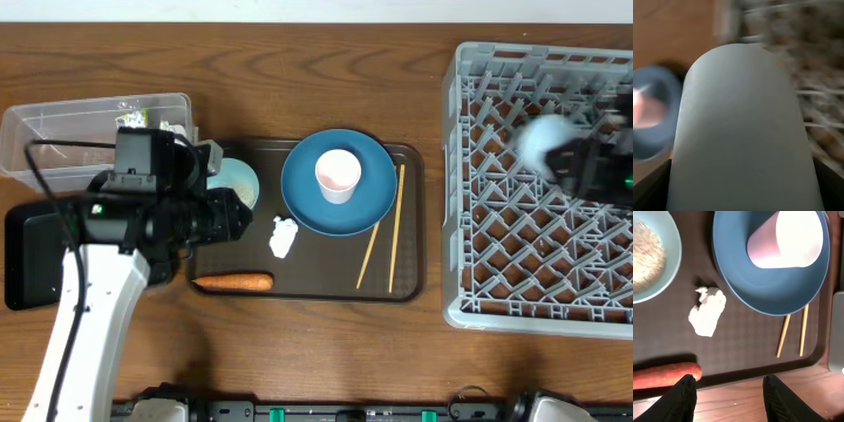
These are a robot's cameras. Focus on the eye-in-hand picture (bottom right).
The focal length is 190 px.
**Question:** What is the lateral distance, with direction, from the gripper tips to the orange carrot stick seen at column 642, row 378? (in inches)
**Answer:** 4.0 to the left

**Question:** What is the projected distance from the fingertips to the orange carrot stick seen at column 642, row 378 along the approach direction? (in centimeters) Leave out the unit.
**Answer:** 10.2

